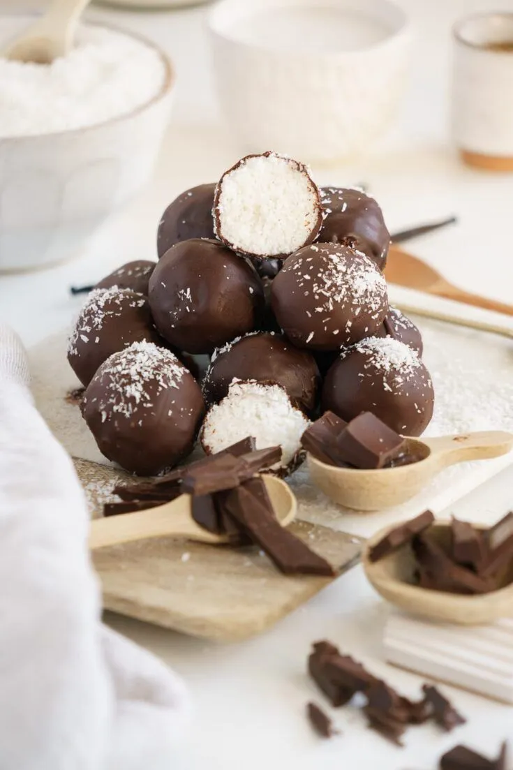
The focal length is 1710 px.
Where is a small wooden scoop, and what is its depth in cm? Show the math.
Location: (180, 521)
Edges: (89, 536), (296, 500)
Size in pixels = √((296 − 89)² + (536 − 500)²) = 210 px
Physical size ≈ 5.9 cm
Depth = focal length × physical size / size in pixels = 1710 × 5.9 / 210 = 48.0 cm
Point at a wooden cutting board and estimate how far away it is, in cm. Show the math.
Location: (204, 575)
Edges: (93, 557), (317, 591)
Size in pixels = √((317 − 93)² + (591 − 557)²) = 227 px
Physical size ≈ 6.2 cm
Depth = focal length × physical size / size in pixels = 1710 × 6.2 / 227 = 46.7 cm
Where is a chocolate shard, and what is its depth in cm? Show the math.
Location: (273, 535)
Edges: (227, 494), (332, 576)
Size in pixels = √((332 − 227)² + (576 − 494)²) = 133 px
Physical size ≈ 3.7 cm
Depth = focal length × physical size / size in pixels = 1710 × 3.7 / 133 = 47.6 cm
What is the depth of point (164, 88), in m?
0.661
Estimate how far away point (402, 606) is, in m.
0.453
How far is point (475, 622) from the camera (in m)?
0.447
